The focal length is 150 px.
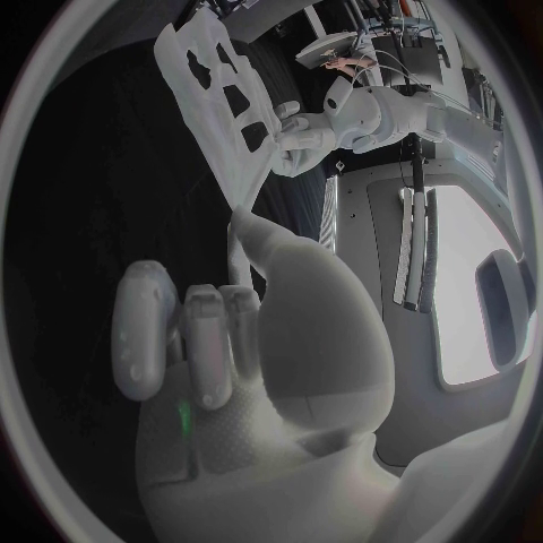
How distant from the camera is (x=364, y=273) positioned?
1.365 m

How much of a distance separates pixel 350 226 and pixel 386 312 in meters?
1.030

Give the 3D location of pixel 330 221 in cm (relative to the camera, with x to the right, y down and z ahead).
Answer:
(88.7, -56.1, 197.7)

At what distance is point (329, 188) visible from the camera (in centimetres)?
237.5

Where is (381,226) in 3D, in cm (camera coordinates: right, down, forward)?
(134.6, -42.0, 146.8)

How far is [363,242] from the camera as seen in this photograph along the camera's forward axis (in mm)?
1536

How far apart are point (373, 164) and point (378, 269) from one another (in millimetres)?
1731

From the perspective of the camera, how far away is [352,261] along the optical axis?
4.967 ft

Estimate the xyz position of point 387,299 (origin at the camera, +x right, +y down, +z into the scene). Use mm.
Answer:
(1072, 199, 1104)

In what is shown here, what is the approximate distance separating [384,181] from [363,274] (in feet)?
4.473

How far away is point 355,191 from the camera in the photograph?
2.003 metres

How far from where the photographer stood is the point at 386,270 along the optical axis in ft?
4.016

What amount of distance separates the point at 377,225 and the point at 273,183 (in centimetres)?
137.2

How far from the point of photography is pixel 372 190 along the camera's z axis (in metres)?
1.791

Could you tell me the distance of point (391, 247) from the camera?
128.5 centimetres

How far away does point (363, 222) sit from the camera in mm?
1668

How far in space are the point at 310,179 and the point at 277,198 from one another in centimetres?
91.6
